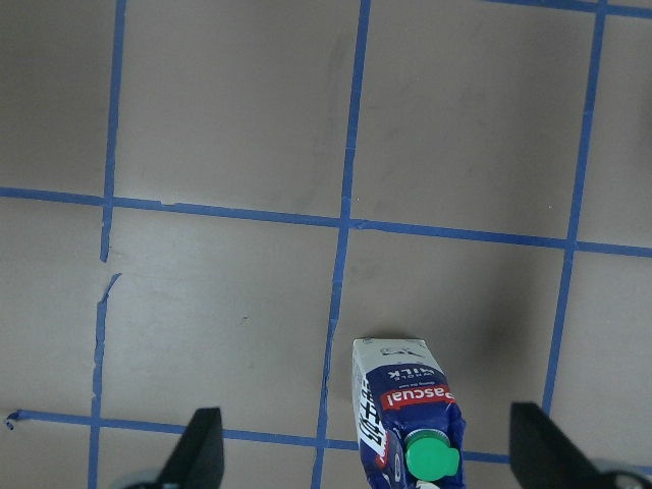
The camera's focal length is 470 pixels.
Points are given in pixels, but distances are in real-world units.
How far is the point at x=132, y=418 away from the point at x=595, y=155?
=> 56.2 cm
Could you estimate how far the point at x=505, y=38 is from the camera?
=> 47.4 cm
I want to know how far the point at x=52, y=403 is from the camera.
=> 51.2 cm
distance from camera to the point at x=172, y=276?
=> 49.8 cm
